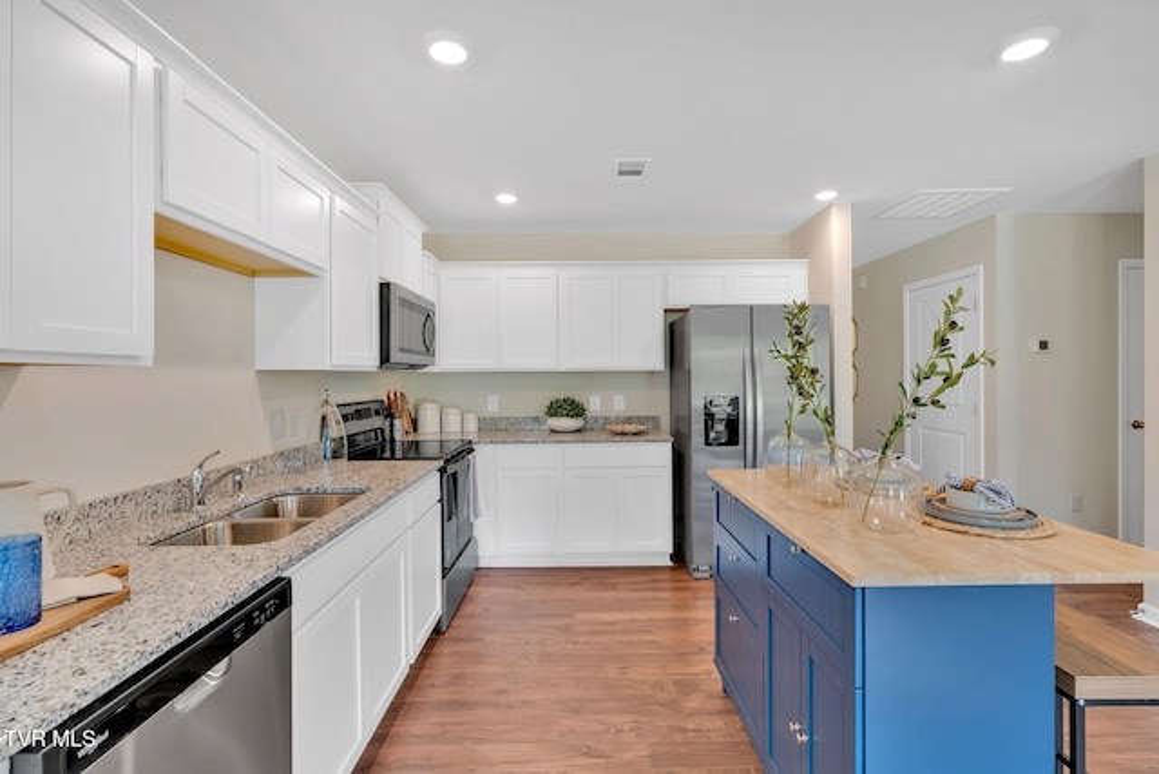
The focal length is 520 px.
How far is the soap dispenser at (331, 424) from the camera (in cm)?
283.4
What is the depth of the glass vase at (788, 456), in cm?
202.1
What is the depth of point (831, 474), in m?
1.749
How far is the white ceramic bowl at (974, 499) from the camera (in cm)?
145.1
